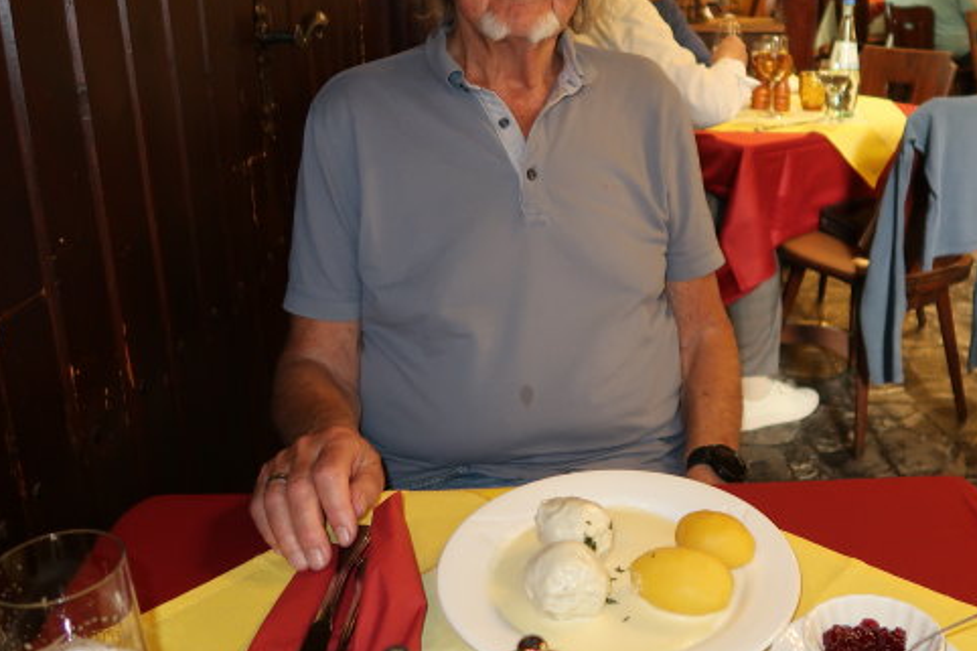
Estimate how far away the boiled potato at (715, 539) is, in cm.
84.1
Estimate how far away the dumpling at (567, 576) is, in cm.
77.3
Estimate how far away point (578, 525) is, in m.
0.844
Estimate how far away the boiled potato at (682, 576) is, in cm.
78.9
